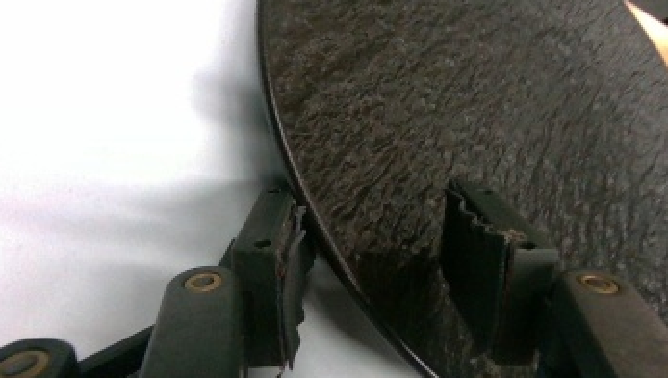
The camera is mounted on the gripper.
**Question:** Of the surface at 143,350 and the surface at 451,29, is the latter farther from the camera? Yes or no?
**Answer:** yes

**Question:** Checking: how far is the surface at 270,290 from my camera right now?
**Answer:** 7.2 cm

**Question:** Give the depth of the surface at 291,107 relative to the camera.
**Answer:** 11.3 cm

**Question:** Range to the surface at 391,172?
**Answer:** 12.1 cm

